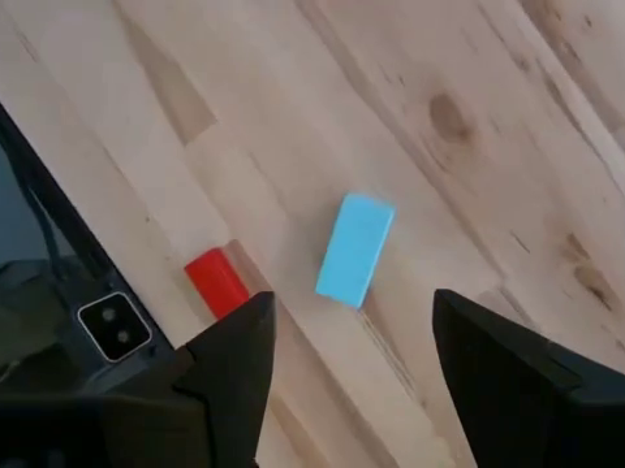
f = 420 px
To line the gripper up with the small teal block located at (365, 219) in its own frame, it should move 0.015m right and 0.020m down.
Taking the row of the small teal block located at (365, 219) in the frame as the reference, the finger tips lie below it.
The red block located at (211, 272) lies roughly 0.195m from the fingertips.
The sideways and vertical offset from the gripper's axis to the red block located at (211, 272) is 0.084m left and 0.068m down.
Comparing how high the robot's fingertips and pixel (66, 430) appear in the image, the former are higher.
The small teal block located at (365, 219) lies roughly 0.136m from the fingertips.
